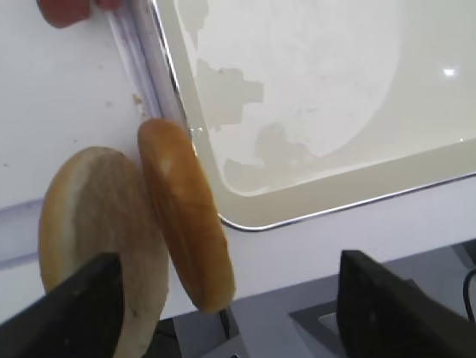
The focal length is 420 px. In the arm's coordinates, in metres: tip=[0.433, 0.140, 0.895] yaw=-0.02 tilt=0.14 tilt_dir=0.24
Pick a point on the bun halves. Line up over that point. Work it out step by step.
Bun halves: at (138, 244)
Where the gripper would land: (219, 236)
Error right in the image ≈ -0.033 m
Error up in the image ≈ -0.024 m
Image right, in the arm's axes = (cos(yaw), sin(yaw)) = (cos(-0.02), sin(-0.02)) = (1.000, -0.020)
Image up, in the arm's axes = (-sin(yaw), cos(yaw)) = (0.020, 1.000)
Move = error right × image right + error up × image up = -0.033 × (1.000, -0.020) + (-0.024) × (0.020, 1.000) = (-0.033, -0.023) m
New position = tip + move = (0.433, 0.140) + (-0.033, -0.023) = (0.400, 0.117) m
Distance to move = √((-0.033)² + (-0.023)²) = 0.040 m
Lined up before the move (within 0.02 m)? 0.040 ≥ 0.02, so no
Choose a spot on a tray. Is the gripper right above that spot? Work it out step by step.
Tray: at (338, 206)
Where the gripper would land: (219, 236)
Error right in the image ≈ 0.073 m
Error up in the image ≈ -0.021 m, after correcting for the viewing angle (in raw pixels, the point is above the landing spot)
Image right, in the arm's axes = (cos(yaw), sin(yaw)) = (cos(-0.02), sin(-0.02)) = (1.000, -0.020)
Image up, in the arm's axes = (-sin(yaw), cos(yaw)) = (0.020, 1.000)
Move = error right × image right + error up × image up = 0.073 × (1.000, -0.020) + (-0.021) × (0.020, 1.000) = (0.073, -0.022) m
New position = tip + move = (0.433, 0.140) + (0.073, -0.022) = (0.506, 0.118) m
Distance to move = √(0.073² + (-0.022)²) = 0.076 m
Lined up (within 0.02 m)? 0.076 ≥ 0.02, so no
